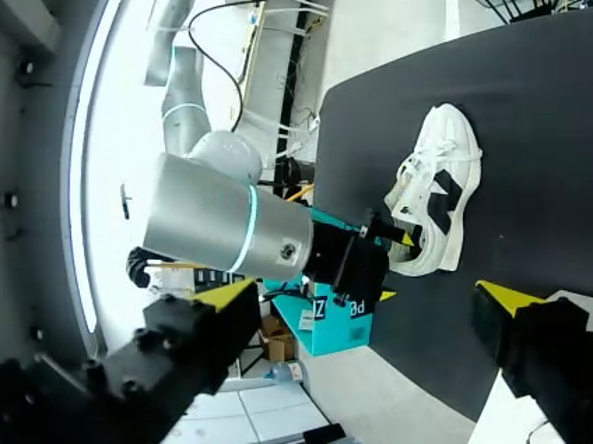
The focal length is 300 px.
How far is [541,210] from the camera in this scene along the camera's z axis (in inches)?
11.57

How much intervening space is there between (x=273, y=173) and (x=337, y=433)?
9.720 feet

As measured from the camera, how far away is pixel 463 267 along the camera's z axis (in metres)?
0.430

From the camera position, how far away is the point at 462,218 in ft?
1.378

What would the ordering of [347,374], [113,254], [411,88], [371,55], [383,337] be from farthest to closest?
[113,254], [347,374], [371,55], [383,337], [411,88]

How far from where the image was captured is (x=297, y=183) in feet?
8.885

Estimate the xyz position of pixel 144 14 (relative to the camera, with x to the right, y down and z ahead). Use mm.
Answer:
(-1993, -2285, 2520)

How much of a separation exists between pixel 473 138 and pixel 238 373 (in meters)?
3.638

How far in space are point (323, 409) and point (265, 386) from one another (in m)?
0.770

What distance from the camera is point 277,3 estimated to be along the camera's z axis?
2.842m

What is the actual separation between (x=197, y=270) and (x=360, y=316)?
255.8cm

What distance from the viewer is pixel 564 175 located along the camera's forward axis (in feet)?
0.845

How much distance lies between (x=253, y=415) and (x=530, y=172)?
3305 millimetres

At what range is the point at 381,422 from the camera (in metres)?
1.862

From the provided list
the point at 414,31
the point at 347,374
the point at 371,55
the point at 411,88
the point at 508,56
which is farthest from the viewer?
the point at 347,374

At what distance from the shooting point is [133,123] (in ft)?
9.156

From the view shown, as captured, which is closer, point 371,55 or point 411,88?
point 411,88

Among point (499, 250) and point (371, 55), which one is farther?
point (371, 55)

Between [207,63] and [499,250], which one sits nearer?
[499,250]

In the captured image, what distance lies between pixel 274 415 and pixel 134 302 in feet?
6.709

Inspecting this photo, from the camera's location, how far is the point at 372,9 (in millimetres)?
1863

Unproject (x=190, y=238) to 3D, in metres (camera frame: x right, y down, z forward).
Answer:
(-0.098, 0.017, 0.259)

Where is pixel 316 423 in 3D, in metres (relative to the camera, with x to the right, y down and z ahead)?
(0.076, 2.179, 2.628)
